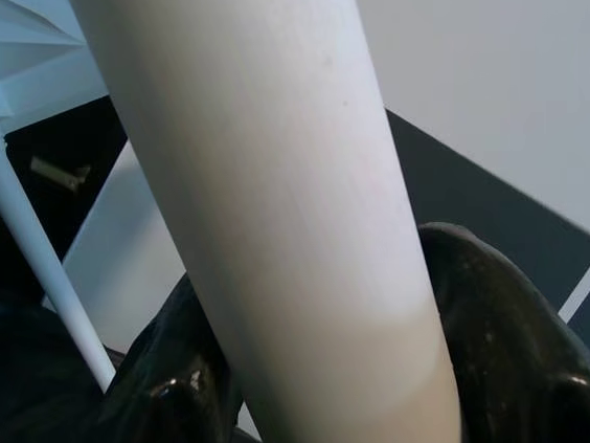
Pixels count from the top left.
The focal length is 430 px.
Q: If I'm looking through this camera, how far away is point (x=121, y=373)?
A: Somewhere near 2.4 inches.
Q: I'm checking: point (x=468, y=348) further than 2 inches from the camera?
A: yes
Q: Depth of the leg seen at (x=268, y=196) from the viewer? Don't guess: give "null" if it isn't shown.
A: Maybe 2.1 inches.
